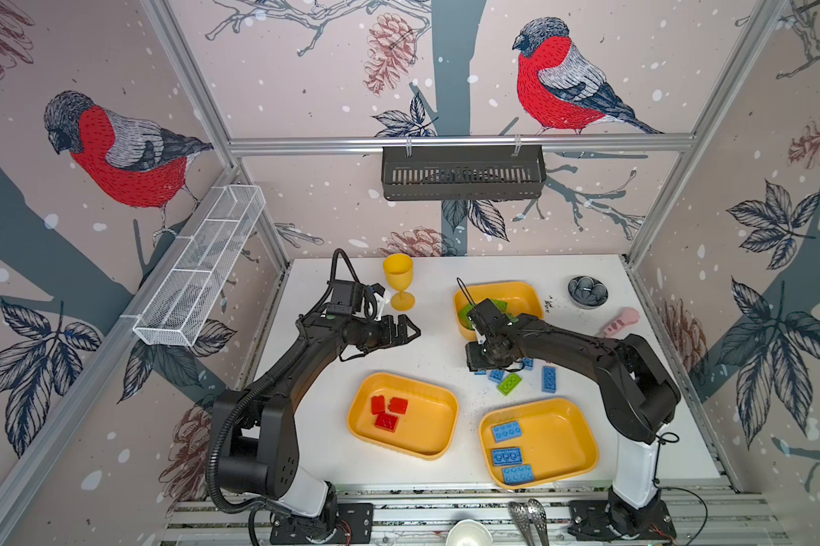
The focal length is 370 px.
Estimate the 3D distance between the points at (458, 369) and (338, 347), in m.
0.430
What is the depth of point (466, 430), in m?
0.877
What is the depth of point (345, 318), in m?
0.658
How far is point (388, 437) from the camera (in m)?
0.870
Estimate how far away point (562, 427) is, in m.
0.876
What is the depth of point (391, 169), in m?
0.976
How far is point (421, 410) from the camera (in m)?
0.907
